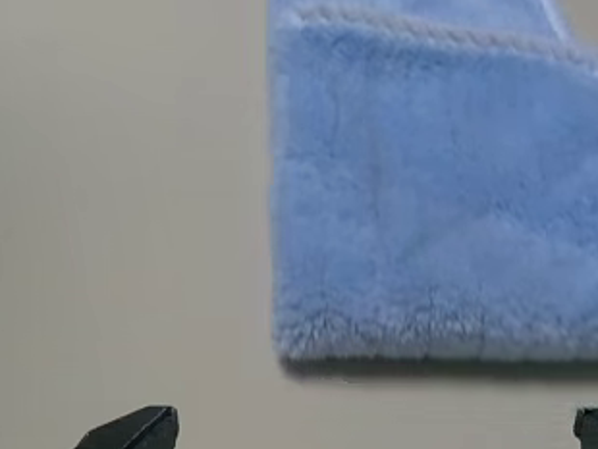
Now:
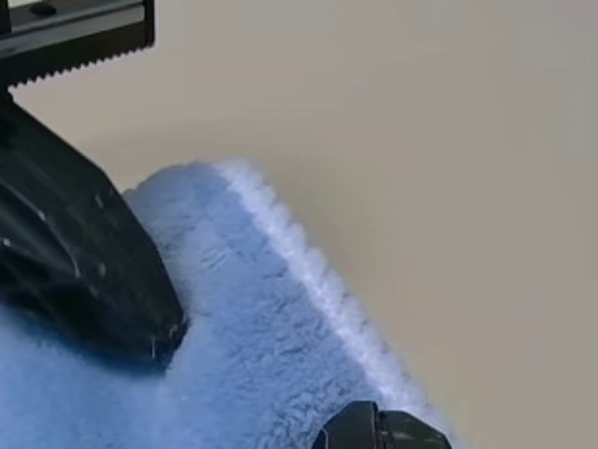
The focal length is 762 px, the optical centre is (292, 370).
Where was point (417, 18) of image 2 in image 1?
out of view
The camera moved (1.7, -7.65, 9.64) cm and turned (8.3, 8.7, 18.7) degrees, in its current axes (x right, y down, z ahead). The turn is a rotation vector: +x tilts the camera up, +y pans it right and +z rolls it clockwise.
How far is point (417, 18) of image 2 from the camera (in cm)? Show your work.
Match in image 1: out of view, so can't triangulate
Estimated depth ≈ 37.9 cm
